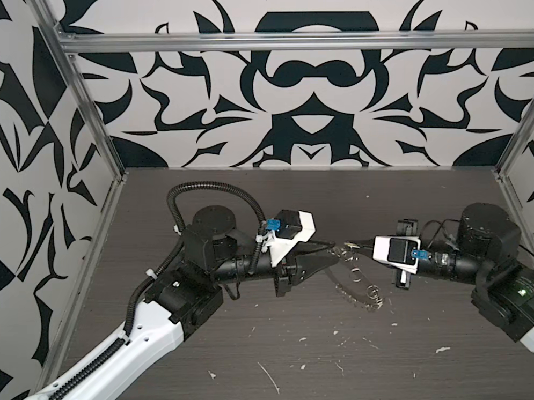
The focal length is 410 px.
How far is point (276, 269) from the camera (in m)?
0.588
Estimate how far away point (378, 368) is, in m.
0.867
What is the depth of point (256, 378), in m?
0.853
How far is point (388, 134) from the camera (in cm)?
118.3
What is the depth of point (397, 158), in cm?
125.6
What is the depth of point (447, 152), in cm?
123.7
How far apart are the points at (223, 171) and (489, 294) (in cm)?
87.5
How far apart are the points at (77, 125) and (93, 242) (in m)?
0.316
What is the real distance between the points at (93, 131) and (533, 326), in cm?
110.7
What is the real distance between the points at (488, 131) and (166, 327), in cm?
105.2
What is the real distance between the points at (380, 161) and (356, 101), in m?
0.241
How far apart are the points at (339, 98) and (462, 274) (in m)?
0.672
